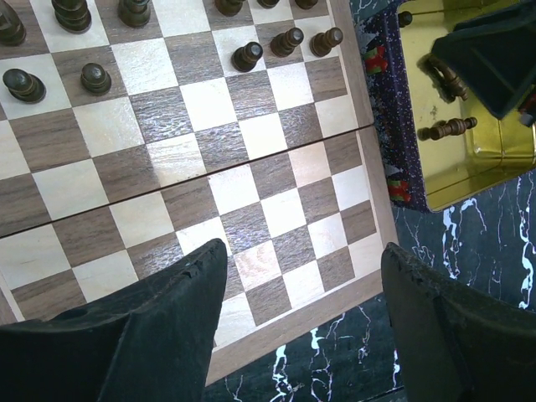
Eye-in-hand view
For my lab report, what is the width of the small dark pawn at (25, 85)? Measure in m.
0.02 metres
